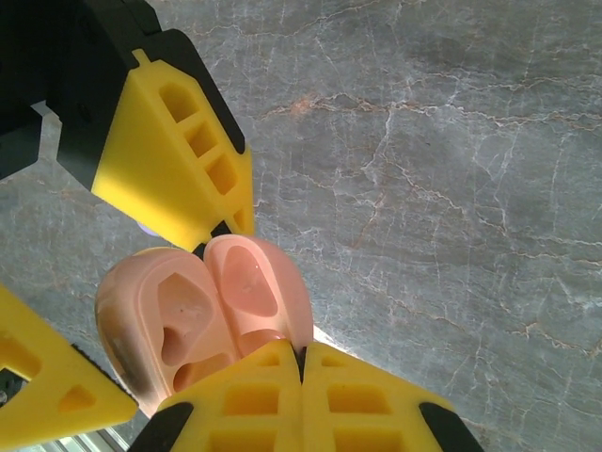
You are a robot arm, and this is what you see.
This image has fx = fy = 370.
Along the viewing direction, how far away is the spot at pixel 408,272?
0.228 metres or so.
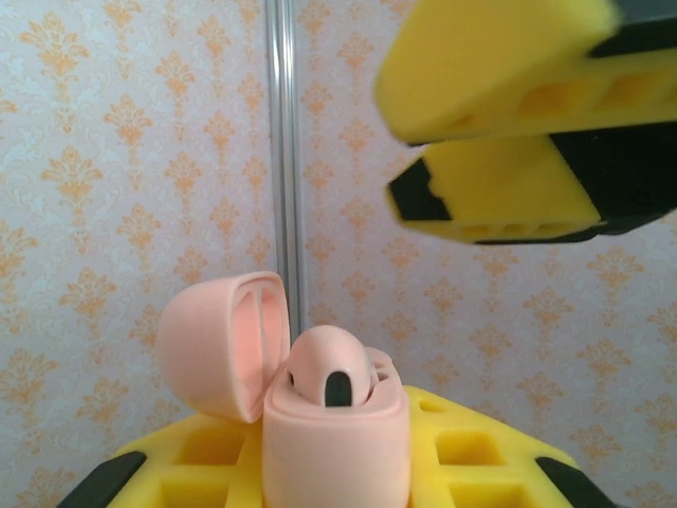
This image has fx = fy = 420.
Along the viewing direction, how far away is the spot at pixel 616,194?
0.121 metres or so.
